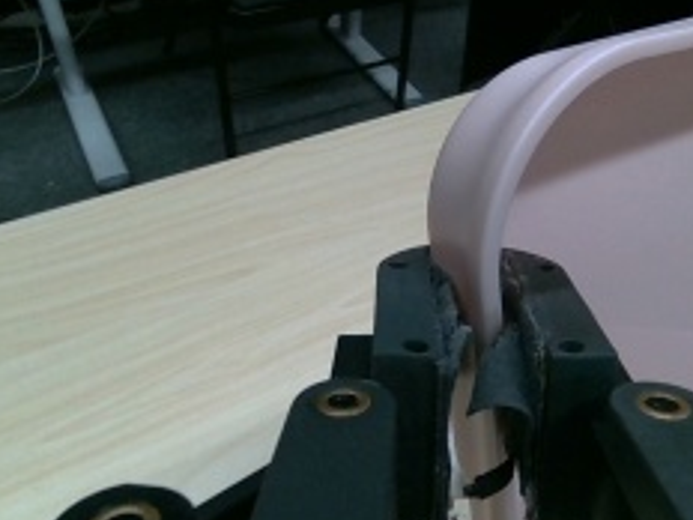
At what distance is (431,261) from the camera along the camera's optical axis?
100 mm

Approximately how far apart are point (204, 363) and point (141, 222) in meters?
0.131

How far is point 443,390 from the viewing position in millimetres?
77

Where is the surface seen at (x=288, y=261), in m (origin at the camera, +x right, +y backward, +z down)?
(-0.037, -0.433, 0.001)

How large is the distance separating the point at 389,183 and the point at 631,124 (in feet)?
1.203

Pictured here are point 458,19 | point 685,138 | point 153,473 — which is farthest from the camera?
point 458,19

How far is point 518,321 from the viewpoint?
0.089 metres

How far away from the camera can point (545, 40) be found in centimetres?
136.8

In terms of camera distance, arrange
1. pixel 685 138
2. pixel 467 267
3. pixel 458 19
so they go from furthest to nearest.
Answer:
1. pixel 458 19
2. pixel 685 138
3. pixel 467 267

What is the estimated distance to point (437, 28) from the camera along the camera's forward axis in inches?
80.25

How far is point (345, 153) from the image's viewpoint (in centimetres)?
51.7

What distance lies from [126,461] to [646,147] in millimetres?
293

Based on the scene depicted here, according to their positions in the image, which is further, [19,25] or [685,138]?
[19,25]

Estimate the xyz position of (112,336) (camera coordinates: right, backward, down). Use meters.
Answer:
(-0.134, -0.389, 0.044)

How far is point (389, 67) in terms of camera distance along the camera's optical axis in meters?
1.796

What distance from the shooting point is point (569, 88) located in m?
0.087

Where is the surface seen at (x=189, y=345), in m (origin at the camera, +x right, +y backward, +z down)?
(-0.089, -0.385, 0.049)

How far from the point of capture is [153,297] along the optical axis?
0.410 meters

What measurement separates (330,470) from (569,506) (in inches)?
1.29

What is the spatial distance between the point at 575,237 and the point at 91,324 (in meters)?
0.330

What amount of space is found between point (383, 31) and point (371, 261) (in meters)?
1.673

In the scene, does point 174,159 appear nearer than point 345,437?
No

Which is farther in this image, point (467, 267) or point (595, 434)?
point (467, 267)
